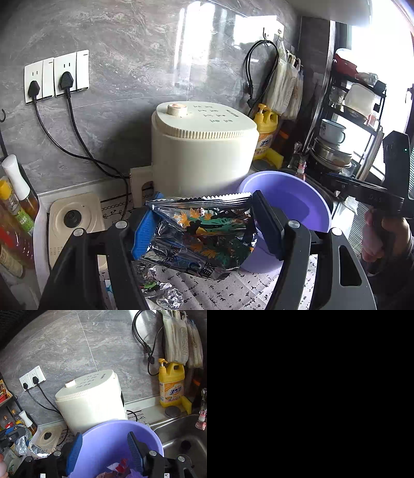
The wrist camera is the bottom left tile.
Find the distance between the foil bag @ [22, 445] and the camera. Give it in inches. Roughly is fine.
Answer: about 6 inches
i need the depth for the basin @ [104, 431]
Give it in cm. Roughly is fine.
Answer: about 25 centimeters
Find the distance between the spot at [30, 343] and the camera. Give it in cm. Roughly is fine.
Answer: about 38 centimeters
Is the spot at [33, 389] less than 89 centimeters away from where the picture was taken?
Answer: yes
